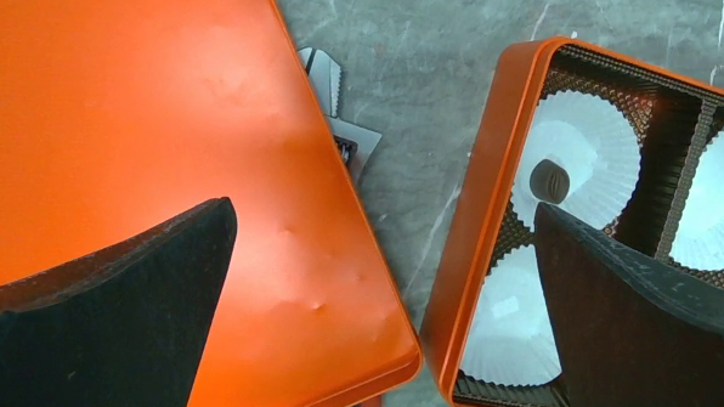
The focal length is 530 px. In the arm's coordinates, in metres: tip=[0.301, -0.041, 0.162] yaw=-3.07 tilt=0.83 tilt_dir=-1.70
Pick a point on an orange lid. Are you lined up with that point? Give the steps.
Orange lid: at (102, 100)
Where the gripper would land, going straight down: (338, 165)
Gap right in the picture: about -0.118 m
Gap up in the picture: about 0.033 m
Picture right, in the arm's axes = (cos(yaw), sin(yaw)) = (cos(-3.07), sin(-3.07)) = (-0.997, -0.072)
Picture up, in the arm's axes = (-sin(yaw), cos(yaw)) = (0.072, -0.997)
Move = gap right * picture right + gap up * picture up = -0.118 * (-0.997, -0.072) + 0.033 * (0.072, -0.997) = (0.120, -0.024) m
New position = tip + move = (0.301, -0.041) + (0.120, -0.024) = (0.421, -0.065) m
Length of the move = sqrt(0.120^2 + (-0.024)^2) = 0.122 m
Lined up (within 0.02 m)? 0.122 >= 0.02, so no
